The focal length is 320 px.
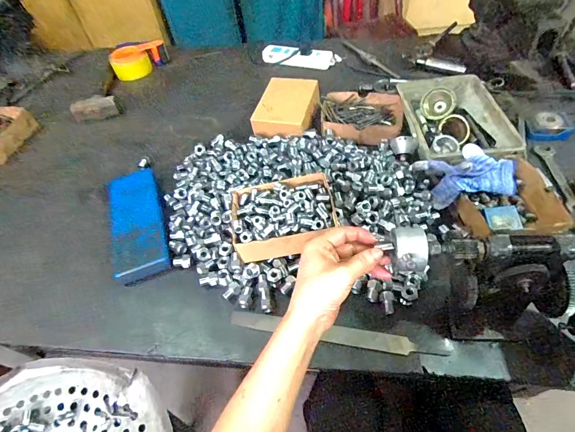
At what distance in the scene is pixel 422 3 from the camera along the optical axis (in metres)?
1.801

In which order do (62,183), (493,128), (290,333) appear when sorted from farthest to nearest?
1. (62,183)
2. (493,128)
3. (290,333)

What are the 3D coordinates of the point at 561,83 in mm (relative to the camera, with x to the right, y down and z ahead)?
(684, -329, 802)

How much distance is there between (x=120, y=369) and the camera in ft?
1.539

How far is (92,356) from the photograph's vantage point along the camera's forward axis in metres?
0.492

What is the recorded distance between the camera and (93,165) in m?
0.759

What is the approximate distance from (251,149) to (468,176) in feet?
1.376

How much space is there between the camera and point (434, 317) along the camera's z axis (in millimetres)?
459

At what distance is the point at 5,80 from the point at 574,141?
5.056 ft

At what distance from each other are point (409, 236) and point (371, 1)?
191.7 centimetres

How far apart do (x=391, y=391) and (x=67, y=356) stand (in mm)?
523

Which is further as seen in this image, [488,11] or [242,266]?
[488,11]

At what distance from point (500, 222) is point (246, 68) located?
80.7cm

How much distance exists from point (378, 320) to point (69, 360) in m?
0.476

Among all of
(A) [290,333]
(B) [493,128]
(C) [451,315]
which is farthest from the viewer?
(B) [493,128]

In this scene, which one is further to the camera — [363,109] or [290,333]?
[363,109]

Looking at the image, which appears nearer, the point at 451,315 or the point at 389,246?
the point at 389,246

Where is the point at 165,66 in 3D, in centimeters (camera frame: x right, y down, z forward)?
(-38.0, -46.6, 100.0)

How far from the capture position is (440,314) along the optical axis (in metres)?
0.459

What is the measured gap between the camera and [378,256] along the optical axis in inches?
13.23

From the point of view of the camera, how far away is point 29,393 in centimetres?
48.3

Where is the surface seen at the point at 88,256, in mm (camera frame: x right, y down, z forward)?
(-391, 79, 633)

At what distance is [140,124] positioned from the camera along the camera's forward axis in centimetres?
84.9
